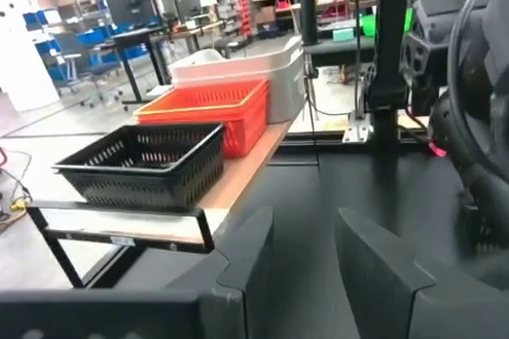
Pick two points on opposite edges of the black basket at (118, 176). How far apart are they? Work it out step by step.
Physical span ≈ 17.1 cm
Edges: (56, 168), (222, 165)
Apparent span = sqrt((222 - 56)^2 + (168 - 165)^2) = 166 px
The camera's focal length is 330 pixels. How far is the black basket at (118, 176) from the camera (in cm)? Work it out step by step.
Depth = focal length * physical span / apparent span = 330 * 17.1 / 166 = 34.0 cm
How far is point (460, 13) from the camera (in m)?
0.236
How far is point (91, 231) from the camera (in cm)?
33.2
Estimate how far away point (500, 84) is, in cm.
16.8
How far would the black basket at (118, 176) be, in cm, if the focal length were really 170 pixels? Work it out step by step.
Depth = focal length * physical span / apparent span = 170 * 17.1 / 166 = 17.5 cm
